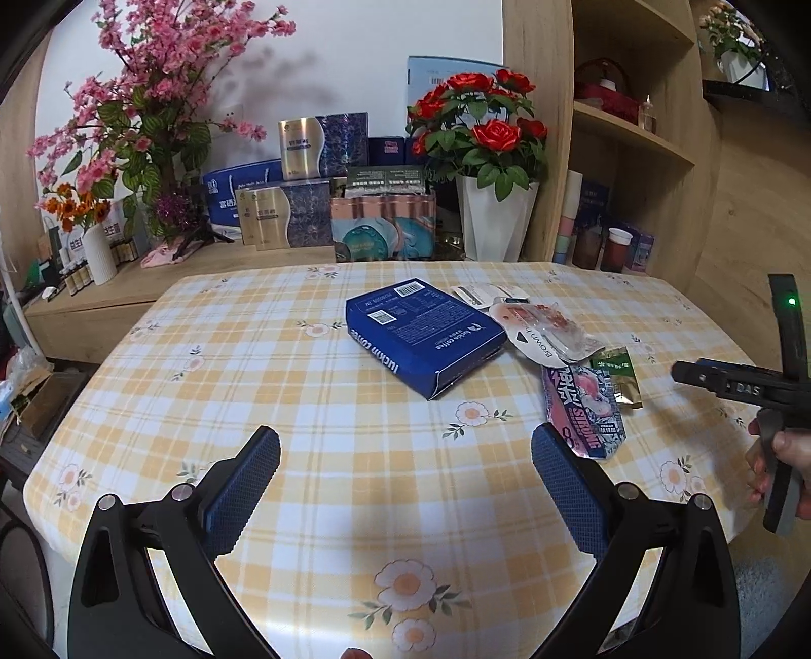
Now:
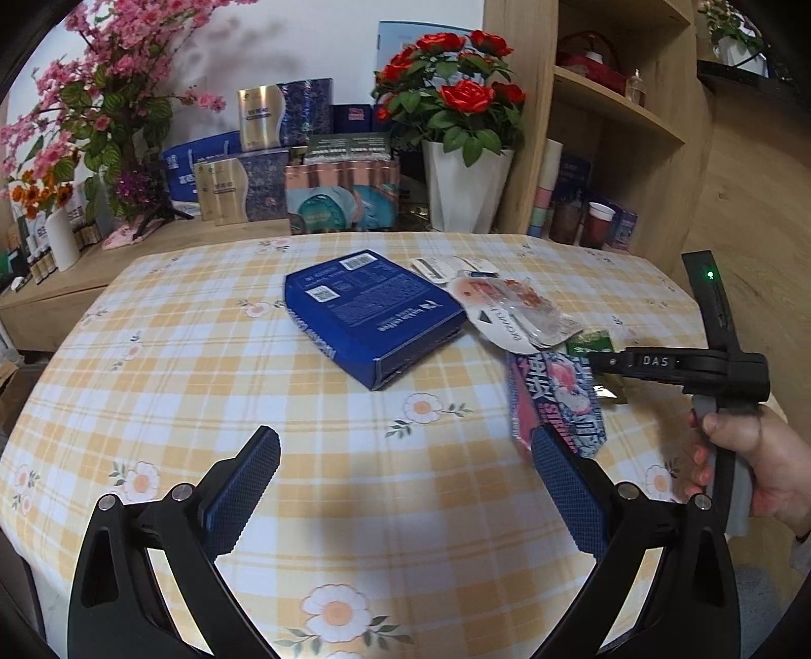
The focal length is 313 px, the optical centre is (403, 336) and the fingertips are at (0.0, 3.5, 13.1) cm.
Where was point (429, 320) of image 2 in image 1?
[477, 340]
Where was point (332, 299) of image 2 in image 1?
[391, 322]
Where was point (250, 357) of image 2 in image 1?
[316, 371]
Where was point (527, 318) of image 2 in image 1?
[557, 338]
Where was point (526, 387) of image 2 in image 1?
[558, 395]
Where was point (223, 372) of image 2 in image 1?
[291, 384]
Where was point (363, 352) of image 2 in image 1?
[425, 367]
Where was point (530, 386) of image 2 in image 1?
[561, 394]
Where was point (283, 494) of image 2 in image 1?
[355, 485]
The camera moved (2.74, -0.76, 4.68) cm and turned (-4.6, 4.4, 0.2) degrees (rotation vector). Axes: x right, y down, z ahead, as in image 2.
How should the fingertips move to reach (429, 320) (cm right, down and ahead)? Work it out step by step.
Match in image 1: (477, 340)
Lens distortion: too large to triangulate
Depth by eye ≈ 26.3 cm
Right of the camera = (x - centre x) × depth / focal length = (429 - 403) × 26.3 / 313 = 2.2 cm
Down from the camera = (y - centre y) × depth / focal length = (320 - 336) × 26.3 / 313 = -1.3 cm
From the fingertips = (right, down, depth) - fingertips = (2.2, -1.3, 26.3) - (0.0, 3.5, 13.1) = (2.2, -4.8, 13.2) cm
Would the fingertips close on that exact spot? no
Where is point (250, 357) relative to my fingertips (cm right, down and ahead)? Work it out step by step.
Match in image 1: (316, 371)
Lens distortion: too large to triangulate
Depth by eye ≈ 27.2 cm
Right of the camera ≈ -14.5 cm
Down from the camera ≈ 1.9 cm
From the fingertips = (right, down, depth) - fingertips = (-14.5, 1.9, 27.2) - (0.0, 3.5, 13.1) = (-14.5, -1.6, 14.1) cm
Would the fingertips close on that exact spot? no
